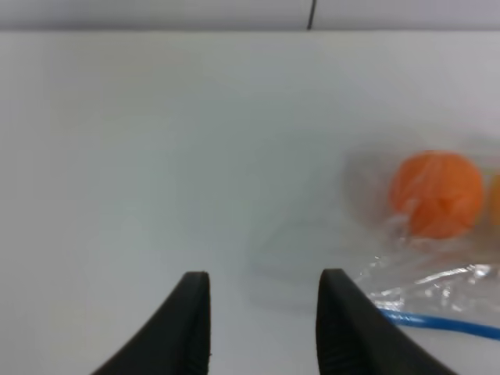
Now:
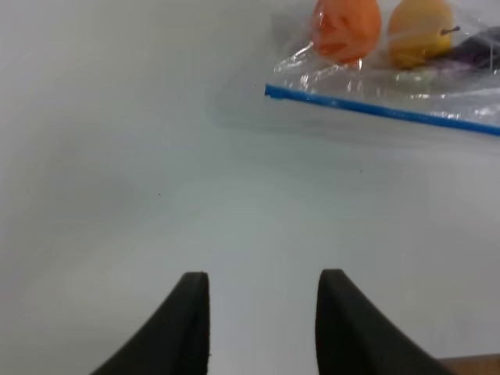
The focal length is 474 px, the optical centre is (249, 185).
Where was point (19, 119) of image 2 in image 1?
out of view
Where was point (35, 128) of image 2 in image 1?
out of view
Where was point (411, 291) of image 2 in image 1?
out of view
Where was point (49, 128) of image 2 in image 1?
out of view
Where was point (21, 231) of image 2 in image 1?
out of view
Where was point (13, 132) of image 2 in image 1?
out of view
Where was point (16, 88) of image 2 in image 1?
[27, 364]
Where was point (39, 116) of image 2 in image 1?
out of view
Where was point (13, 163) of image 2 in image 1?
out of view
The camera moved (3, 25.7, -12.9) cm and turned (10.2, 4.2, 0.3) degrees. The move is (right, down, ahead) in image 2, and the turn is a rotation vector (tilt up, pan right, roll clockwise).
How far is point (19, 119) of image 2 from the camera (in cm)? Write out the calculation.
Match in image 1: out of view, so can't triangulate
Depth by eye ≈ 40.0 cm
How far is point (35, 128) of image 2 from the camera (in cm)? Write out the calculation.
Match in image 1: out of view, so can't triangulate
Depth by eye ≈ 39.8 cm
